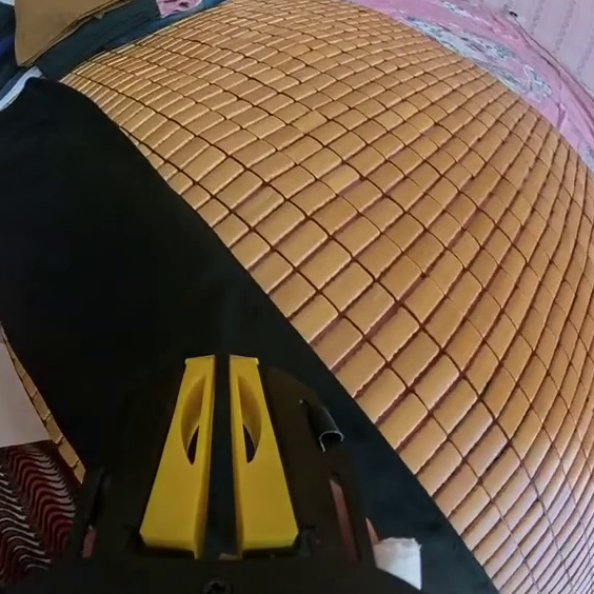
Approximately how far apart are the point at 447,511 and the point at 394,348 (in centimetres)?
12.6

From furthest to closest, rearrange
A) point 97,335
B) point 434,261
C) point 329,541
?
point 434,261 > point 97,335 > point 329,541

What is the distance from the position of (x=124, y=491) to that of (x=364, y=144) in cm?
31.7

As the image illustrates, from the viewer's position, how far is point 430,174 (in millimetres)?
274

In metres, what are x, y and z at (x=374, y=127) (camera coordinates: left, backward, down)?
(-0.087, -0.287, -0.174)

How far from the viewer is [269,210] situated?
234 mm

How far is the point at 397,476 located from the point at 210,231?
222mm

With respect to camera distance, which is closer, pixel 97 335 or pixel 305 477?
pixel 305 477

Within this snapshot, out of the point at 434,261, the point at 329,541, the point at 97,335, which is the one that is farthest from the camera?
the point at 434,261

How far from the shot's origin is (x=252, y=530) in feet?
0.164

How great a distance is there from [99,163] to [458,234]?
1.118 ft

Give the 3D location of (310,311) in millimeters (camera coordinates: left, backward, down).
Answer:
(-9, -209, 10)

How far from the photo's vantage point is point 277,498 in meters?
0.059

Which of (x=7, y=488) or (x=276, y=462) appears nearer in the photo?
(x=276, y=462)

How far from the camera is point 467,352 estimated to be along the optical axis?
21.1 cm

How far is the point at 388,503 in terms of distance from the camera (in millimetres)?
166

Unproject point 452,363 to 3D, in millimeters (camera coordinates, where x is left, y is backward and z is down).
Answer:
(-117, -206, 43)

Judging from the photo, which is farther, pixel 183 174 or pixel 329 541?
pixel 183 174

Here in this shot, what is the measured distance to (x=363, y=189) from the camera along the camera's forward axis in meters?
0.256

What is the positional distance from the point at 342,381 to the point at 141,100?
36.9 cm

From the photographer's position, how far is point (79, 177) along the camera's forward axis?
23.3 cm

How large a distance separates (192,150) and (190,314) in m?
0.165

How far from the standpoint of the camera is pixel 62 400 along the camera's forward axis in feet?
0.528
